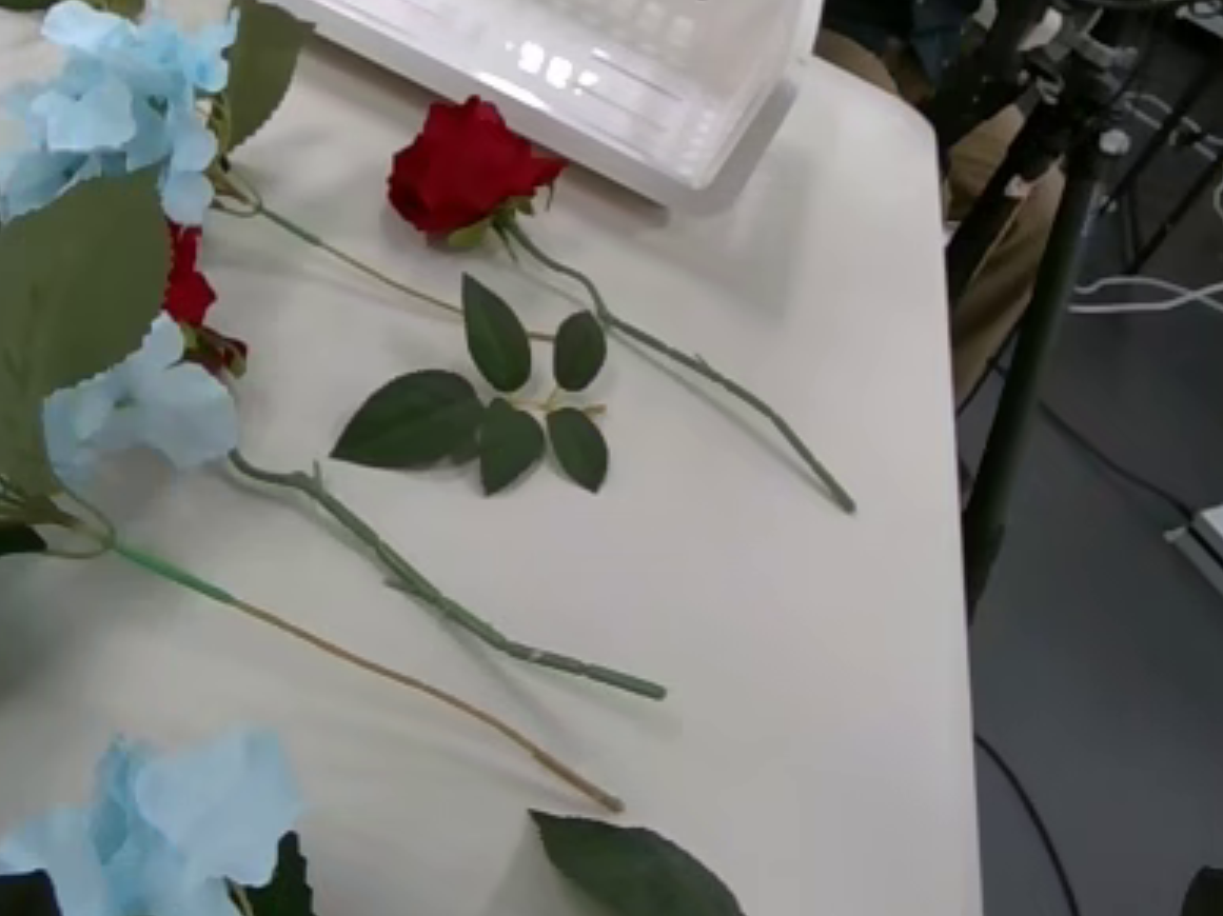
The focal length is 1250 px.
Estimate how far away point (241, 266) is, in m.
0.593
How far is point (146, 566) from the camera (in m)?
0.444
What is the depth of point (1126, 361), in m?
2.659
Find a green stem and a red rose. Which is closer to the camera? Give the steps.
Green stem: at (314, 481), depth: about 50.4 cm
Red rose: at (459, 165), depth: about 65.4 cm
Comparison: 50.4 < 65.4
Closer: green stem
